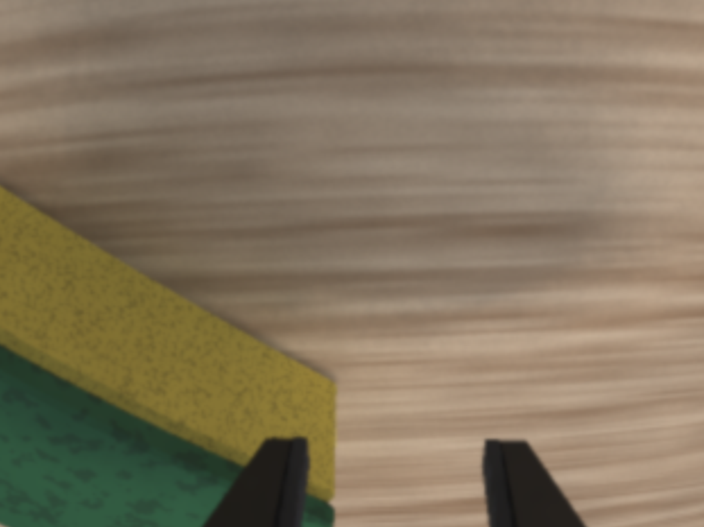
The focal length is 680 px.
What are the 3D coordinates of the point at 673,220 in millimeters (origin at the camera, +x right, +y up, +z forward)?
(61, 8, 119)

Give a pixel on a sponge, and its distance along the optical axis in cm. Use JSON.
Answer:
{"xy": [82, 394], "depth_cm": 10.1}

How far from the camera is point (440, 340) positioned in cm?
14.0

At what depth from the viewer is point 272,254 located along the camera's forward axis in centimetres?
12.6

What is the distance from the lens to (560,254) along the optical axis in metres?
0.125

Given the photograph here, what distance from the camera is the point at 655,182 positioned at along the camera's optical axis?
0.371 ft

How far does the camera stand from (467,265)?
0.127 m

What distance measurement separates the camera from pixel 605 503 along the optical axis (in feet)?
0.620

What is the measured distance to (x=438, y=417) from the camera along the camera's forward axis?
158 mm

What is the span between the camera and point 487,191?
0.379 feet
